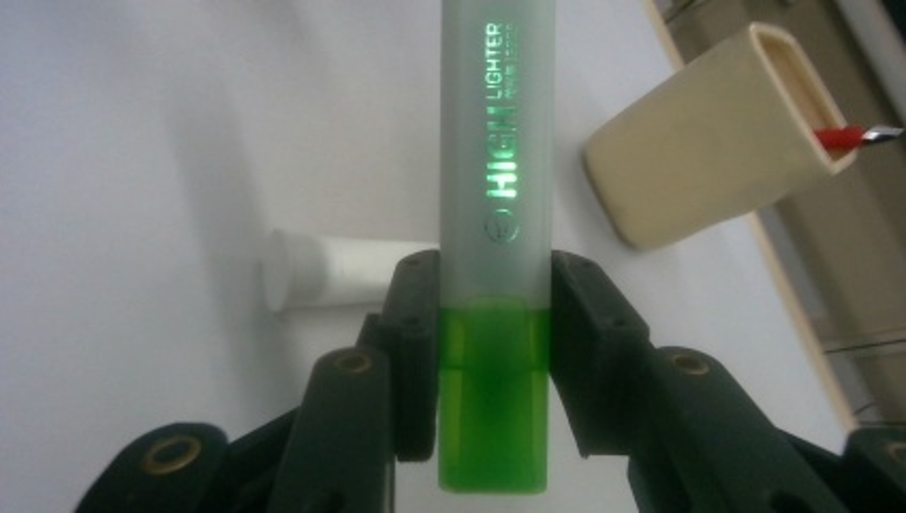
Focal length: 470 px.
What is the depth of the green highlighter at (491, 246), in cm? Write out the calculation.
True span ≈ 1.9 cm
Edges: (440, 246), (549, 247)
Span in pixels = sqrt((549 - 440)^2 + (247 - 246)^2) = 109 px
Distance = focal length * true span / span in pixels = 470 * 1.9 / 109 = 8.2 cm
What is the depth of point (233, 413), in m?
0.143
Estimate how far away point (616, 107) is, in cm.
35.5
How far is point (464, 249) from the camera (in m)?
0.082
